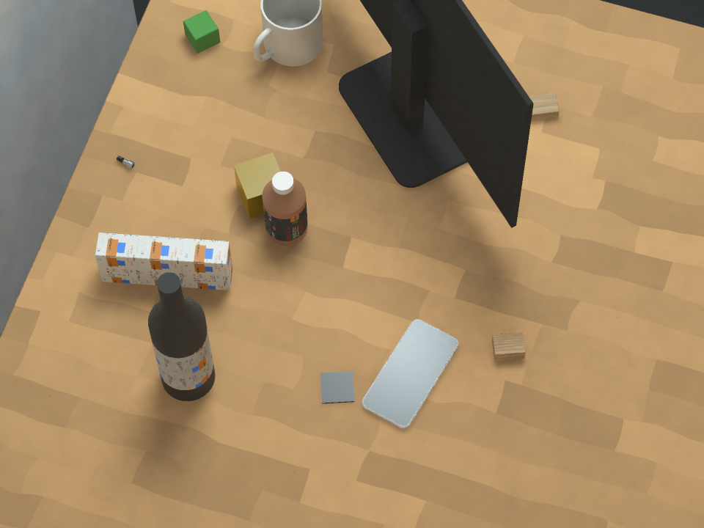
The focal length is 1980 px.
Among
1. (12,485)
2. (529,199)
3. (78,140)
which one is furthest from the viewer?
(78,140)

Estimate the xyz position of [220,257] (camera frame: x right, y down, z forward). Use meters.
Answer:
(-0.184, -0.009, 2.773)

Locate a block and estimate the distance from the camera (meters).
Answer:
(254, 181), 2.856 meters

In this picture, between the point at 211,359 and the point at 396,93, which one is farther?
the point at 396,93

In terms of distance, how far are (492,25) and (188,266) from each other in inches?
24.96

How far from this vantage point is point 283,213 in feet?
9.146

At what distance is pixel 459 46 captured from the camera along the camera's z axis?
2635 mm

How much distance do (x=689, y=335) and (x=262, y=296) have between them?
611 mm

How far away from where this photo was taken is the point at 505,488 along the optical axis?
270.8cm

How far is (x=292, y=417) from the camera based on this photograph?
2757 mm

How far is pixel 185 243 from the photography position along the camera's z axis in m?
2.784

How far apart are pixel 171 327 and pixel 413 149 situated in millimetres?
544

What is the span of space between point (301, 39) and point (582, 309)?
0.582m

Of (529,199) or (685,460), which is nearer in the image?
(685,460)

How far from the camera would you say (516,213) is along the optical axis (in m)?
2.756

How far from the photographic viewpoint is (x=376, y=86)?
298.4 centimetres

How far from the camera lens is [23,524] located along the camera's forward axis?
2.691 meters

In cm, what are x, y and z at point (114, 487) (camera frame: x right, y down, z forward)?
(-32.6, 30.6, 271.3)
